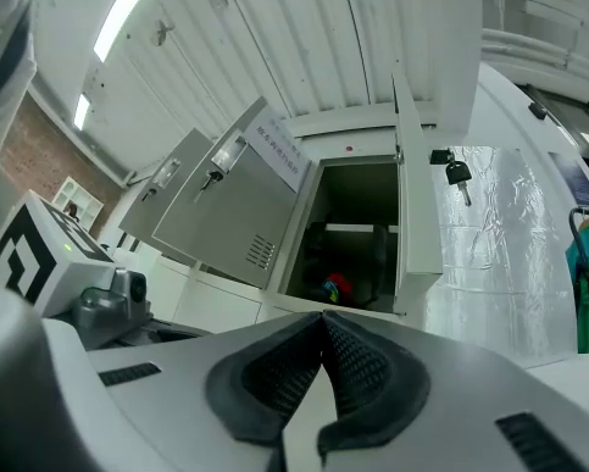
Taking 20 centimetres as the threshold, is the point at x=232, y=207 beyond it from the camera? (yes/no)

yes

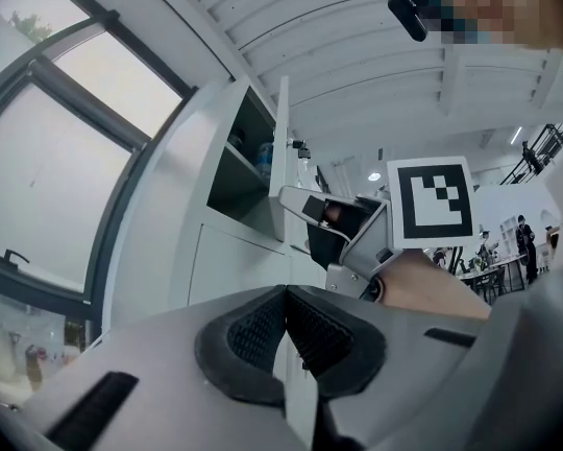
Taking 60 centimetres as the threshold, is the point at x=167, y=179 beyond it from the camera? (yes/no)

no

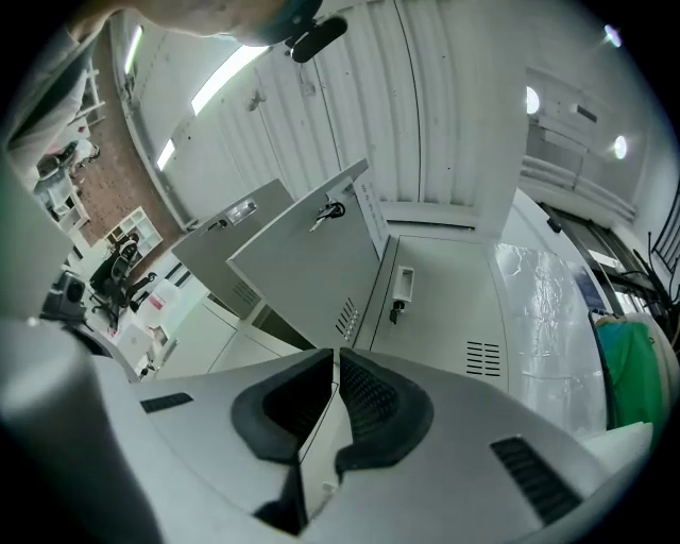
Taking 300 centimetres as the threshold, is the point at x=437, y=186 beyond it from the camera? (yes/no)

no

